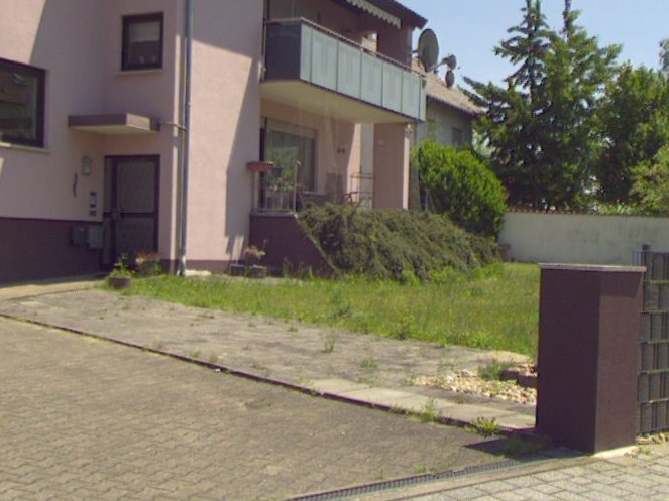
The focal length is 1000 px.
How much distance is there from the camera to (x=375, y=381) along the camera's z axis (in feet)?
28.0

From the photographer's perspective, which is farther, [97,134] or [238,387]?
[97,134]

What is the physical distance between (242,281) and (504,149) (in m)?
30.8

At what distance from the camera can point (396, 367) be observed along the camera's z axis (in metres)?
9.35

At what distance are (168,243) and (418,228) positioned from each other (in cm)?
605

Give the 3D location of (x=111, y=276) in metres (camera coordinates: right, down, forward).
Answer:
(-3.51, 0.39, 15.71)

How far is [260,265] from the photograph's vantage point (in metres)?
19.0

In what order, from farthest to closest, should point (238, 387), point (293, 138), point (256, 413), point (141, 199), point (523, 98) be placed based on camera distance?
1. point (523, 98)
2. point (293, 138)
3. point (141, 199)
4. point (238, 387)
5. point (256, 413)

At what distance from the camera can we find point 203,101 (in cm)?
1845

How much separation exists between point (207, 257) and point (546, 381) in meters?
12.6

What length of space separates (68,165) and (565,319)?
499 inches

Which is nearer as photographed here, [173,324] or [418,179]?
[173,324]

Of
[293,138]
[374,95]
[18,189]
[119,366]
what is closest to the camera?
[119,366]

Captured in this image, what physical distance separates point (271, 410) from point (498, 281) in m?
13.0

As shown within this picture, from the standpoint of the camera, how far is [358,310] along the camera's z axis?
13.2 m

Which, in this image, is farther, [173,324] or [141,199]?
[141,199]

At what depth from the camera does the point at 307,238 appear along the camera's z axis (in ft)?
63.9

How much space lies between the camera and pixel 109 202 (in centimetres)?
1836

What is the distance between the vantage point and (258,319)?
12.9 meters

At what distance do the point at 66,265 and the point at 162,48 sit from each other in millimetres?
4065

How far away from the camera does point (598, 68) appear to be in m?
47.7

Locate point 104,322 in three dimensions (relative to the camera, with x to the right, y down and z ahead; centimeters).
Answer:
(-283, 84, 1223)

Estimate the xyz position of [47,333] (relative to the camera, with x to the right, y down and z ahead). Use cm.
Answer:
(-321, 89, 1113)
